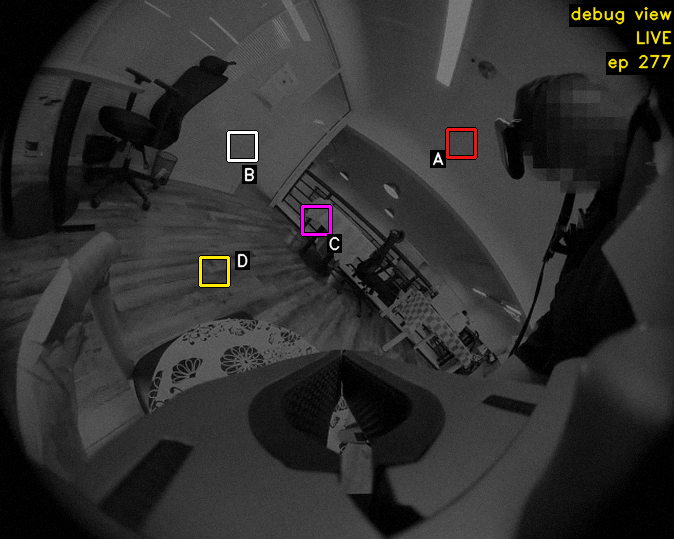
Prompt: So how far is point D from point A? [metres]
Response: 3.85

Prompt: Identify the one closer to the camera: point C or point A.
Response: point C

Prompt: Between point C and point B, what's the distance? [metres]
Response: 1.30

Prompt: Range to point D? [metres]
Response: 0.88

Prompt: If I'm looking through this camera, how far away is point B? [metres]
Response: 1.41

